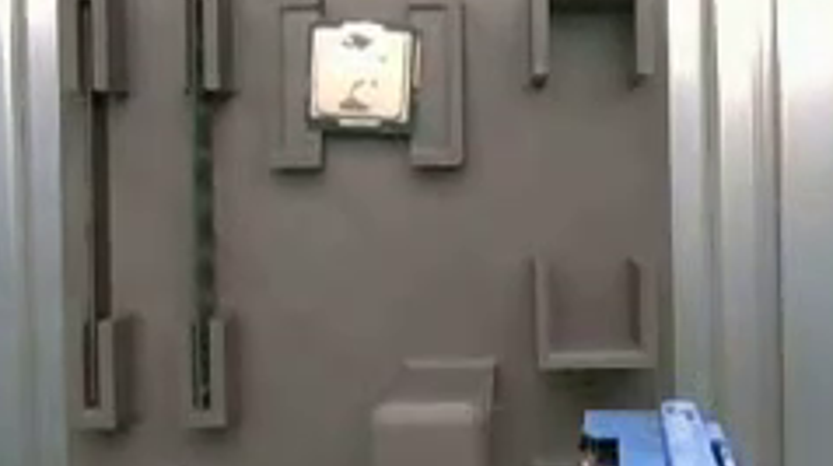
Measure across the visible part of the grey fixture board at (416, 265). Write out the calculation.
True span ≈ 20.1 cm
Opposite edges: (67, 270), (666, 262)
Span in the image = sqrt((666 - 67)^2 + (270 - 262)^2) = 599 px
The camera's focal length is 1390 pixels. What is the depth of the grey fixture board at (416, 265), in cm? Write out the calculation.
Depth = focal length * true span / span in the image = 1390 * 20.1 / 599 = 46.6 cm
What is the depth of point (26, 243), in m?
0.475
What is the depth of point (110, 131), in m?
0.465
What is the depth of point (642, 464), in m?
0.201
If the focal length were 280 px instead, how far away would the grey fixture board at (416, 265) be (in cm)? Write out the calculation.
Depth = focal length * true span / span in the image = 280 * 20.1 / 599 = 9.4 cm
